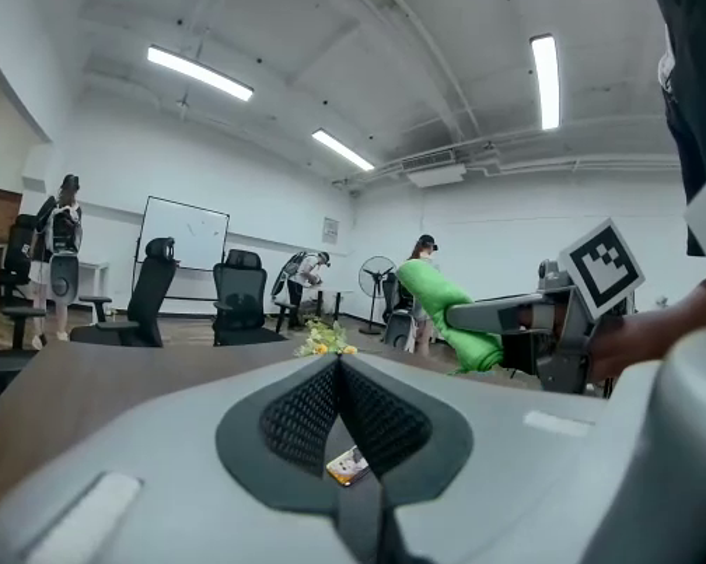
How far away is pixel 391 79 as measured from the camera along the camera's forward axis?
1.890 m

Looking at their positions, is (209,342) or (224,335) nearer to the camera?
(224,335)

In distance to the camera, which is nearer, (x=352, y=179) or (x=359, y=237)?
(x=352, y=179)

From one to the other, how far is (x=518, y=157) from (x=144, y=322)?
4612 millimetres

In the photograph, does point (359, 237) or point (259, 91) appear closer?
point (259, 91)

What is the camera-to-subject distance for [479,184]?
10.502 feet

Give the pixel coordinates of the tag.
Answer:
(348, 466)

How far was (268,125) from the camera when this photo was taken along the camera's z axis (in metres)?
2.625

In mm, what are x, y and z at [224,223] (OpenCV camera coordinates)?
(-1908, -844, 2733)

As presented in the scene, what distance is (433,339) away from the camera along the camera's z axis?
361.4cm

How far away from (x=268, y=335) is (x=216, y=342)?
434 mm

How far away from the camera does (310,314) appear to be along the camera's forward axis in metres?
3.966

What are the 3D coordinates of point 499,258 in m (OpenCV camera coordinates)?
(2.323, -0.317, 3.028)

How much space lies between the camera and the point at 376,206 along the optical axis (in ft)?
15.136

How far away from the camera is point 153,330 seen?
995mm

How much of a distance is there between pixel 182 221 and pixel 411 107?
3603mm

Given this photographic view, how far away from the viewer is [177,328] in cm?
224.1

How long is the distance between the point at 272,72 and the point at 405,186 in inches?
128.32
